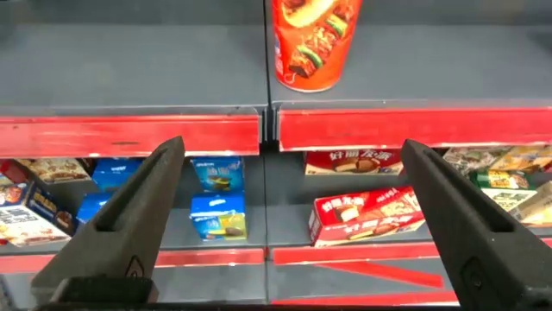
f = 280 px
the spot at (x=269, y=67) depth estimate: 28.9 centimeters
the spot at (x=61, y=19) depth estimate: 34.2 centimeters
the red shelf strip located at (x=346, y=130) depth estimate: 26.5 centimeters
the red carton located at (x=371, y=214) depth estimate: 51.5 centimeters
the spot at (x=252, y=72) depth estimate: 28.6 centimeters
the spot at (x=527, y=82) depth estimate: 27.9 centimeters
